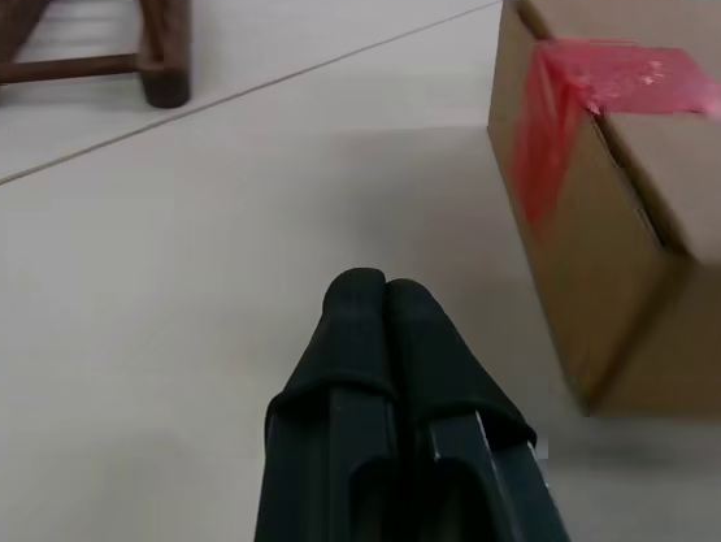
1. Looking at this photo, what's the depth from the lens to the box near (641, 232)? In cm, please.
10.7 cm, roughly.
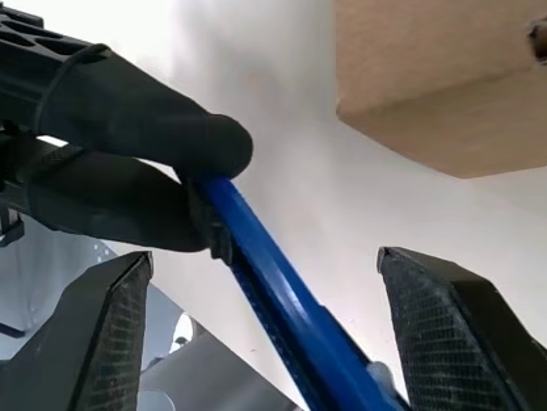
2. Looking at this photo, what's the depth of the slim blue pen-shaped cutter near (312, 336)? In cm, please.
7.7 cm, roughly.
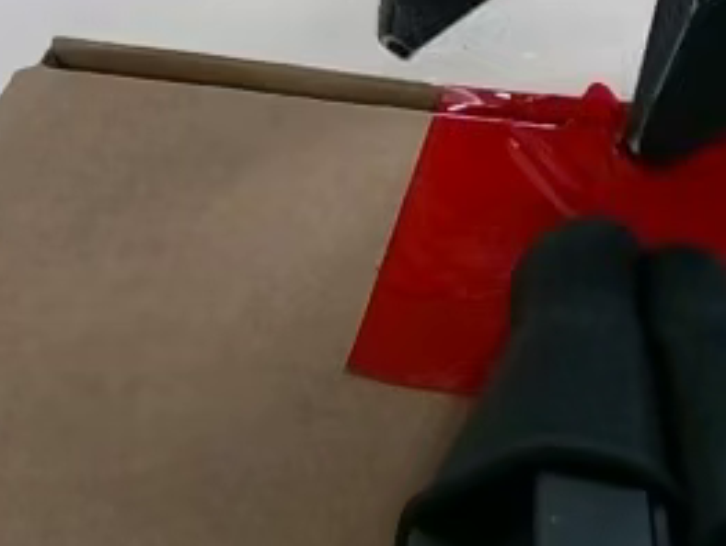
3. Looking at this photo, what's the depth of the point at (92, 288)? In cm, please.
12.2 cm, roughly.
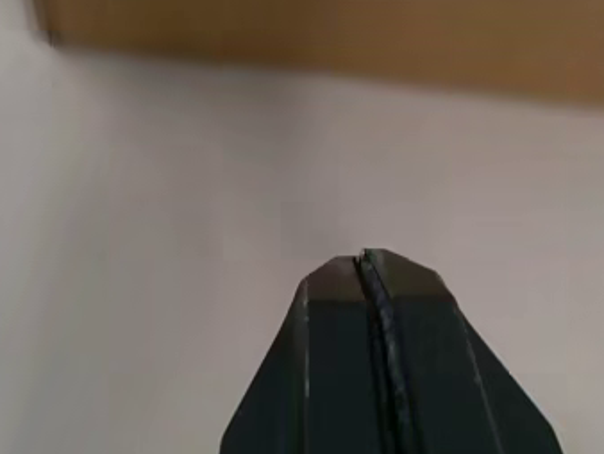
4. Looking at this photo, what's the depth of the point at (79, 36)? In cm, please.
16.4 cm, roughly.
